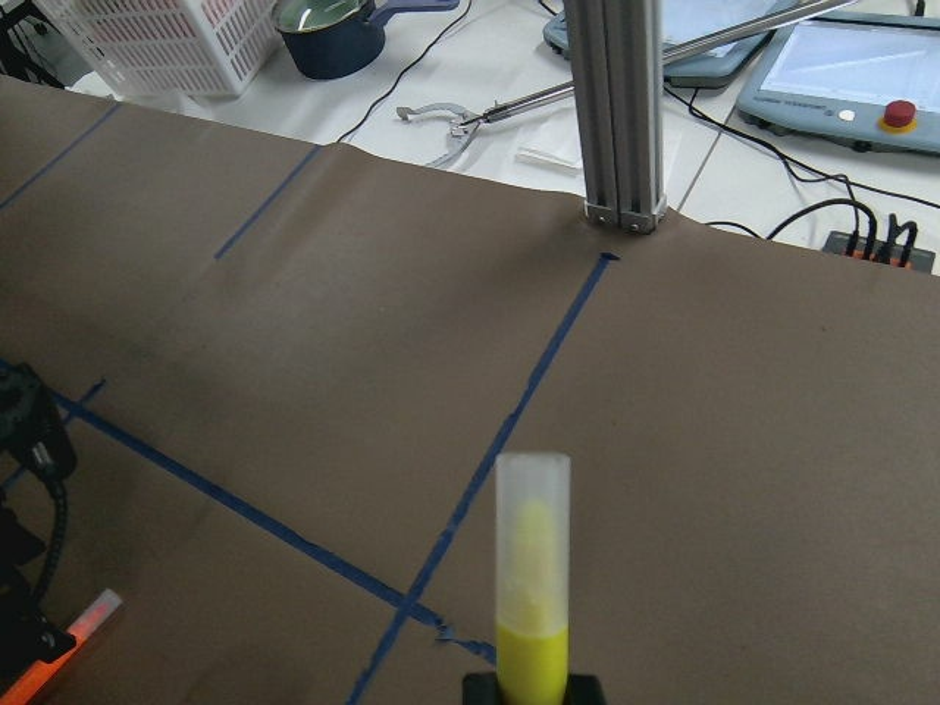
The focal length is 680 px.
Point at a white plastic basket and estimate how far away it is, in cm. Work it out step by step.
Position in the image: (152, 47)
Endpoints: (74, 47), (273, 47)
Apparent size = 273 - 74 = 199 px
Real size ≈ 32.4 cm
Depth = focal length × real size / apparent size = 680 × 32.4 / 199 = 110.7 cm
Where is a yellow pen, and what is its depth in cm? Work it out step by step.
Position in the image: (533, 481)
Endpoints: (497, 578), (567, 578)
Apparent size = 567 - 497 = 70 px
Real size ≈ 1.4 cm
Depth = focal length × real size / apparent size = 680 × 1.4 / 70 = 13.6 cm
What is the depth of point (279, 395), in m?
0.603
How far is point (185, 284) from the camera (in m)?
0.725
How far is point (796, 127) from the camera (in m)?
0.763
